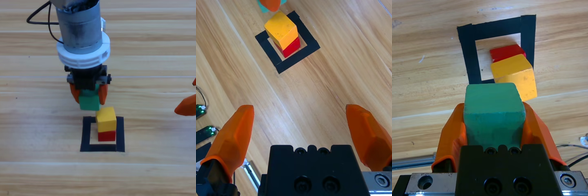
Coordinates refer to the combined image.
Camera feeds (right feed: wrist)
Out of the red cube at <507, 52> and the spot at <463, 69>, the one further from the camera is the spot at <463, 69>.
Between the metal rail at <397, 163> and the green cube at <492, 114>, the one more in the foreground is the green cube.
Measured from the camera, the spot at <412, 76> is 23.7 centimetres away.
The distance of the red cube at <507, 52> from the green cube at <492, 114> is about 12.1 centimetres.
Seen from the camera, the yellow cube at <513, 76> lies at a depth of 16.4 centimetres.
